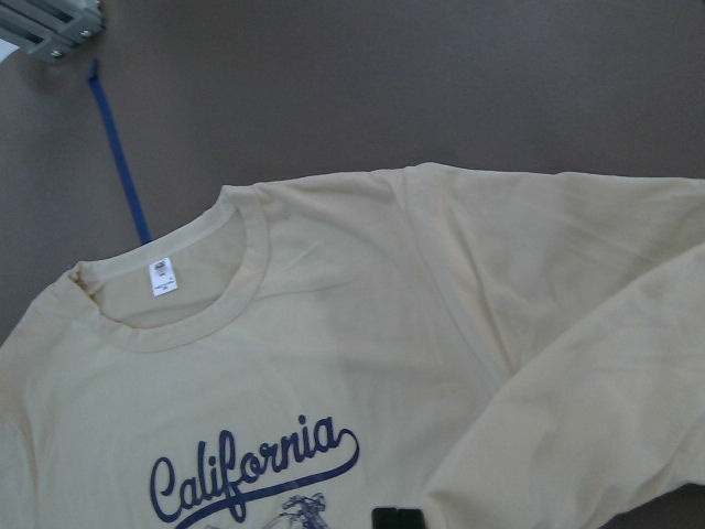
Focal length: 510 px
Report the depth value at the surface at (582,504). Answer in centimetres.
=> 22.5
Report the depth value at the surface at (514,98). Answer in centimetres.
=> 31.0
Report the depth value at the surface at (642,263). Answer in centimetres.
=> 28.7
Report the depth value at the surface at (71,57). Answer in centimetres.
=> 41.7
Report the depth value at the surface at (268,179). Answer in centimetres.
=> 36.1
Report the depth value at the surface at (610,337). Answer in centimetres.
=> 25.2
